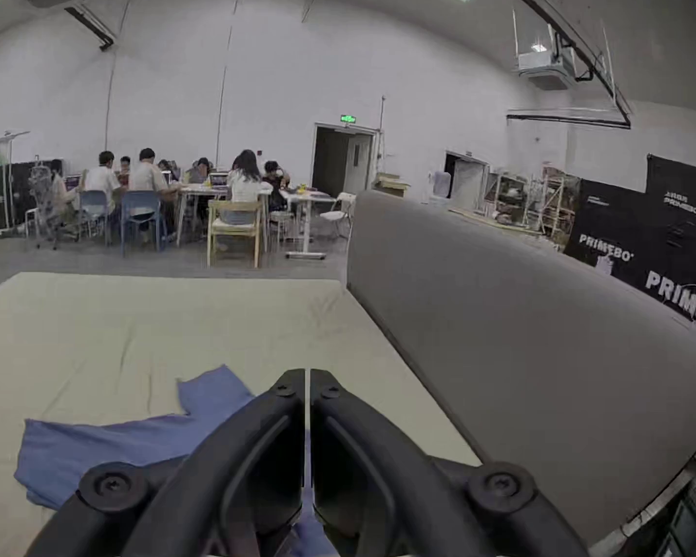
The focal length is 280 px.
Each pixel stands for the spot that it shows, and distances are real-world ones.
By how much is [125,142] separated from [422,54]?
755.9cm

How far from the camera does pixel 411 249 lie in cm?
90.0

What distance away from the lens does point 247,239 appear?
12.769 feet

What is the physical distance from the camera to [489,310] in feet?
1.951

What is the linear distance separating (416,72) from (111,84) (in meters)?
7.319

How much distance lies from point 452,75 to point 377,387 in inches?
332.89

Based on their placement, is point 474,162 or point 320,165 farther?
point 474,162

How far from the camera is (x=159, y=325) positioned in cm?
85.3

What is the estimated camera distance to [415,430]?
2.165 ft

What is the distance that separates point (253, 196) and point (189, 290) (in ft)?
6.006

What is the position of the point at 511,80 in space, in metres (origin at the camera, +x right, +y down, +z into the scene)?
(5.781, -6.356, 6.716)

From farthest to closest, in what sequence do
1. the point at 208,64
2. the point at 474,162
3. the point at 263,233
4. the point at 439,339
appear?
1. the point at 474,162
2. the point at 208,64
3. the point at 263,233
4. the point at 439,339

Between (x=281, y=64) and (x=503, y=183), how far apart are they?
736.1 cm

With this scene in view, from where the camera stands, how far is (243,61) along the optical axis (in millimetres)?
4305

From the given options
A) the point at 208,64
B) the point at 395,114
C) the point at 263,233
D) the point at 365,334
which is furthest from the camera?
the point at 395,114

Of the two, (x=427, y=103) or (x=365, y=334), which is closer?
(x=365, y=334)

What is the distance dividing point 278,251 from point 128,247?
204.6 centimetres

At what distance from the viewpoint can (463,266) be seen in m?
0.675

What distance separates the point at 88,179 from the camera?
215.3cm

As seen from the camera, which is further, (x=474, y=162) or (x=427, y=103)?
(x=474, y=162)

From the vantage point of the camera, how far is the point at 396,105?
5954 mm

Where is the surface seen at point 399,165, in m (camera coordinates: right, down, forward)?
(1.383, -2.833, 6.621)

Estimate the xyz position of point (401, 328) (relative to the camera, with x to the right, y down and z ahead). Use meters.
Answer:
(0.190, 0.174, 0.958)
